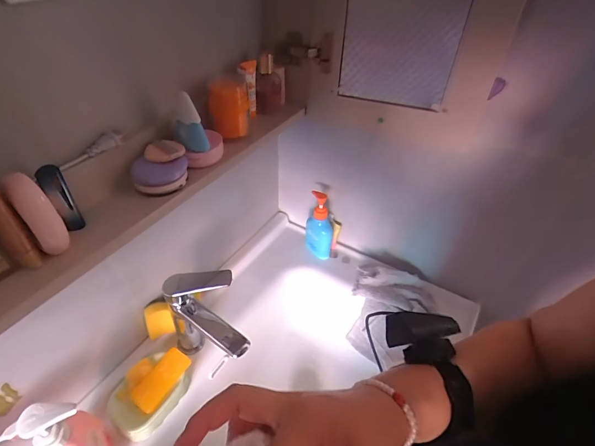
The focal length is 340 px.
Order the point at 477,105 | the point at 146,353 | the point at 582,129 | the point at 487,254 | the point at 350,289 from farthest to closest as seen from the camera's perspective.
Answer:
1. the point at 350,289
2. the point at 487,254
3. the point at 146,353
4. the point at 477,105
5. the point at 582,129

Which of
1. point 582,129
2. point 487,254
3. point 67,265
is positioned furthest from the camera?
point 487,254

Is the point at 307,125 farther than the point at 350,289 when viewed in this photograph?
No

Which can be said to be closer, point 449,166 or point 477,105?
point 477,105

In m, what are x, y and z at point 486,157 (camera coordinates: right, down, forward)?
(0.300, -0.105, 0.585)

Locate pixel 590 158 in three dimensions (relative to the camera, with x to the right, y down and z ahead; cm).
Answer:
(40.0, -8.9, 51.8)

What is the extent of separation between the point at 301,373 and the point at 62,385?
484 millimetres

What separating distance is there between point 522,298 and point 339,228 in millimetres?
390

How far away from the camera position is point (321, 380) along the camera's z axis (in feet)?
2.58

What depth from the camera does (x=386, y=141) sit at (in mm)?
631

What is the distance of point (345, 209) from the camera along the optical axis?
0.81 meters

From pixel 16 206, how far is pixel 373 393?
1.167ft

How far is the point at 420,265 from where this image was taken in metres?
0.80

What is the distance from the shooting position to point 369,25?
0.49m

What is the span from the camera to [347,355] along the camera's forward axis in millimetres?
797

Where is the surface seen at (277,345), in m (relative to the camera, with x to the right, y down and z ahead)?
(-0.050, 0.290, 0.810)

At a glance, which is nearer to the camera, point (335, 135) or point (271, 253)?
point (335, 135)

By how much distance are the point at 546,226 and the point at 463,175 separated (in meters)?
0.16

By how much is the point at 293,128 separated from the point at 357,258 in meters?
0.37

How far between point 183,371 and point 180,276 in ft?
0.56

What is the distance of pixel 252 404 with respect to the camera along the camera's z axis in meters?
0.24

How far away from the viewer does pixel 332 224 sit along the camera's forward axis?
0.84 meters

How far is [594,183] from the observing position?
1.775 feet
